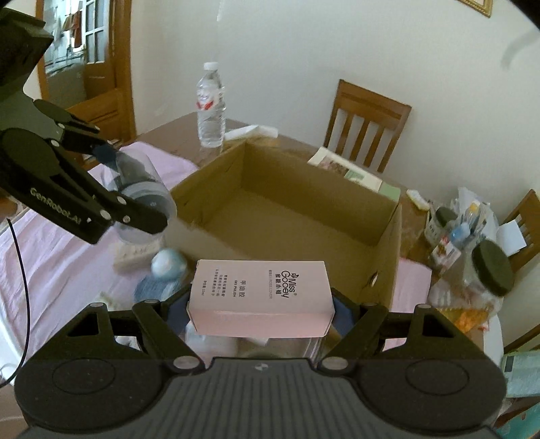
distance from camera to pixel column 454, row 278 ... 29.5 centimetres.
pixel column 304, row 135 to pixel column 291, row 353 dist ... 130.9 centimetres.
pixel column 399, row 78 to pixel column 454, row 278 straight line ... 107.2 centimetres.
